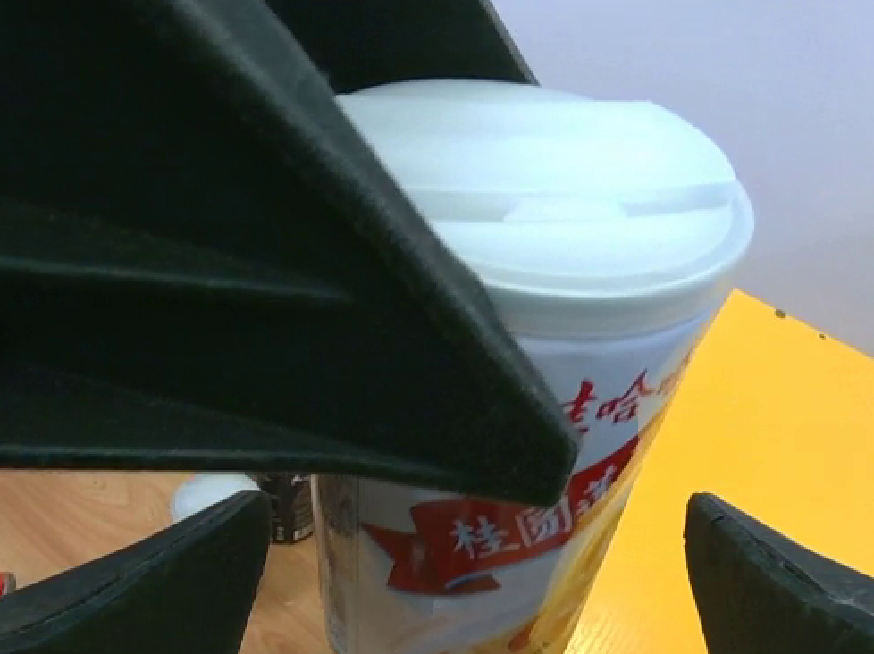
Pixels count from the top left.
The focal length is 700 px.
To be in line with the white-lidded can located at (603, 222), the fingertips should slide 0.02 meters to the right.
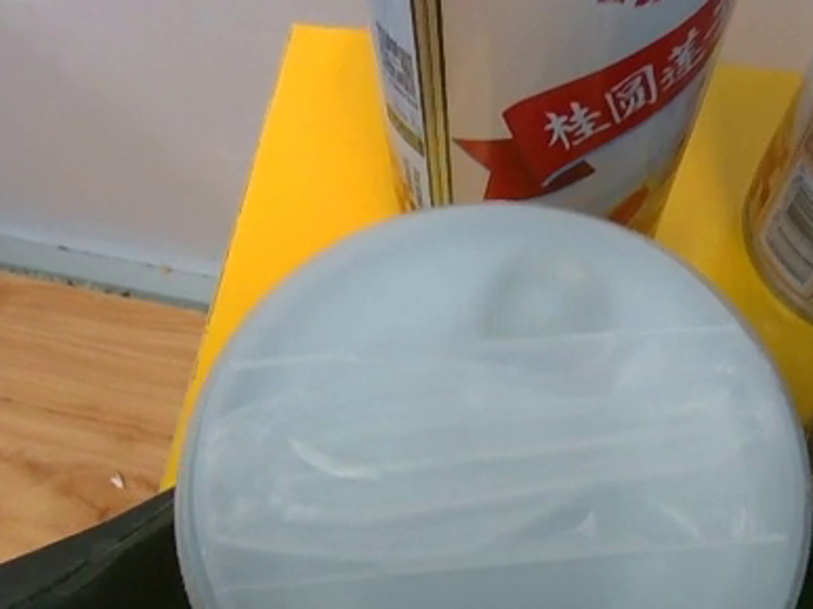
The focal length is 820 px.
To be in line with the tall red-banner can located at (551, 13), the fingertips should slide 0.01 meters to the right.
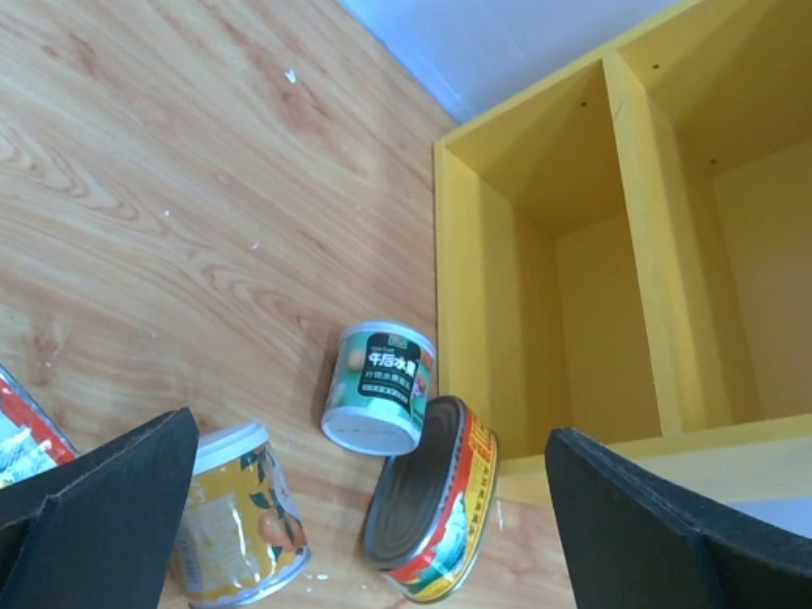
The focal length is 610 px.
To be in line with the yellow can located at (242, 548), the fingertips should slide 0.06 meters to the left.
